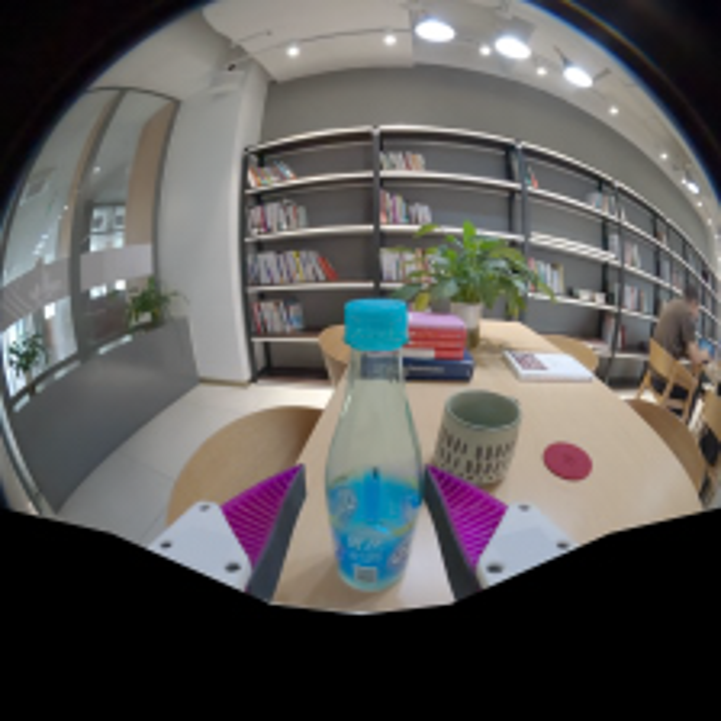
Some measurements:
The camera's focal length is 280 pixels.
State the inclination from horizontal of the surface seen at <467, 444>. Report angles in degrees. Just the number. 87
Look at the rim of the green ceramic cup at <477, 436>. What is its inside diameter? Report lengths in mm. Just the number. 89
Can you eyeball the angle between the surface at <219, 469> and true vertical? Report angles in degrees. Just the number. 25
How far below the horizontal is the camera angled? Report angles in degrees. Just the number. 20
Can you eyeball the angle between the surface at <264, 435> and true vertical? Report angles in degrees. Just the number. 19
